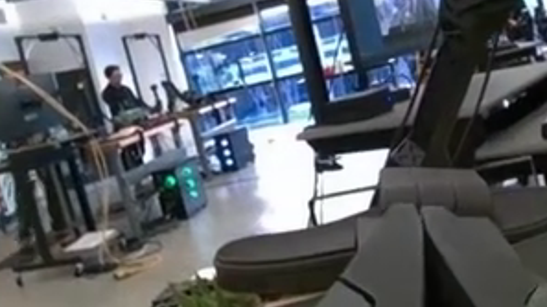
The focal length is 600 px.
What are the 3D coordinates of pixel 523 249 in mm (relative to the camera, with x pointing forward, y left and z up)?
(323, -141, -54)

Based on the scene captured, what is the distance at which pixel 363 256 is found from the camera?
0.270 feet

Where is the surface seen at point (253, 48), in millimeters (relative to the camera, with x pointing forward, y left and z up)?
(5576, 171, 977)

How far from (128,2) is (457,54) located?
18.408 feet

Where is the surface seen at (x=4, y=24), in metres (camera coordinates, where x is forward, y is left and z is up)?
(5.793, 2.423, 1.190)

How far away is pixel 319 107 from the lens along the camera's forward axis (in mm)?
1395

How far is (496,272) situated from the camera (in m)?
0.074

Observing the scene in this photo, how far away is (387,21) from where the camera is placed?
130.7cm

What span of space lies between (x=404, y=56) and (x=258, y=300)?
3.278ft

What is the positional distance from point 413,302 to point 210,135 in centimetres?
556.6

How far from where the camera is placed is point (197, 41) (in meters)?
5.627

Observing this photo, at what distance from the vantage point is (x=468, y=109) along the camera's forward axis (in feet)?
3.778

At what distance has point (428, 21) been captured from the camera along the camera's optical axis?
1.499 metres

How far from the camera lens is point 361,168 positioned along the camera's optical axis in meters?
1.361

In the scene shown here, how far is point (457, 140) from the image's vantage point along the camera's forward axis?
111.7 centimetres

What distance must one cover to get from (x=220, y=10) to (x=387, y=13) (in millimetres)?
4497
